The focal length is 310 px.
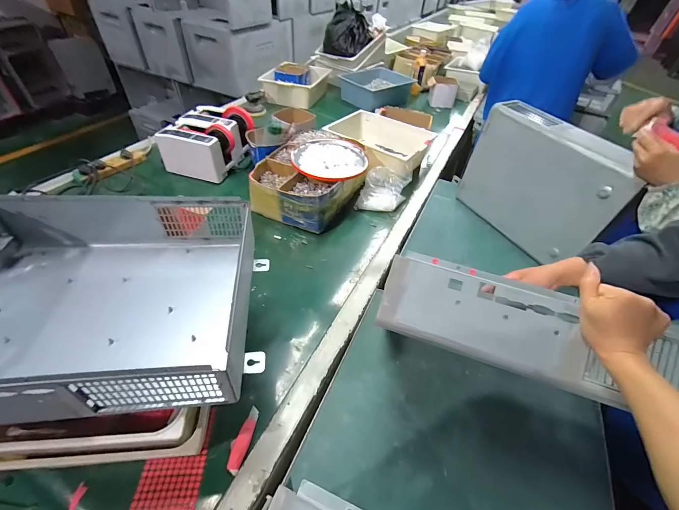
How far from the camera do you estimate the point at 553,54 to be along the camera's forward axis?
1.092 m

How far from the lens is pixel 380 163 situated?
102.3cm

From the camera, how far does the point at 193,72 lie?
60.07 inches

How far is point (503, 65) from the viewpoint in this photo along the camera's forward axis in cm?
123.6

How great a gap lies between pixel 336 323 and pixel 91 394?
441mm

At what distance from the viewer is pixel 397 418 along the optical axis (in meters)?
0.564

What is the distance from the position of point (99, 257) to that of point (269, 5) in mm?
1447

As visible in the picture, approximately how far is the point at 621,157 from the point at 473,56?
1.420m

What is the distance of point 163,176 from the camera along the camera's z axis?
101.1 centimetres

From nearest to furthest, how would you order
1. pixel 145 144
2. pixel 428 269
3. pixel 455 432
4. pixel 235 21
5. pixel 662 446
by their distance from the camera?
pixel 662 446 < pixel 428 269 < pixel 455 432 < pixel 145 144 < pixel 235 21

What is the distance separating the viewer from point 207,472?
19.44 inches

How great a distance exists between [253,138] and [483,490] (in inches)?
41.50

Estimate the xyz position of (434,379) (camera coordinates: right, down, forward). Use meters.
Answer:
(0.193, 0.253, 0.623)

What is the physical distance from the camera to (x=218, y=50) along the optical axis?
4.657 feet

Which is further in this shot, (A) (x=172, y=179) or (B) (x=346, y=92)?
(B) (x=346, y=92)

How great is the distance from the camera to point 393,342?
65.9 centimetres

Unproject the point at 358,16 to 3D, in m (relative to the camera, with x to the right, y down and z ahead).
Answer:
(0.093, -1.135, 1.461)

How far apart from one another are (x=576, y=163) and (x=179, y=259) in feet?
2.943

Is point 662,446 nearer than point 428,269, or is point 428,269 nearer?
point 662,446

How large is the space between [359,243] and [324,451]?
0.520 meters

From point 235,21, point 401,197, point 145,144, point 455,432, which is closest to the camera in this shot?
point 455,432

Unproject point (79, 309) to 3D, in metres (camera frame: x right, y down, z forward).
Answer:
(-0.410, 0.087, 0.484)

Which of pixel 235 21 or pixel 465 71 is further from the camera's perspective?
pixel 465 71
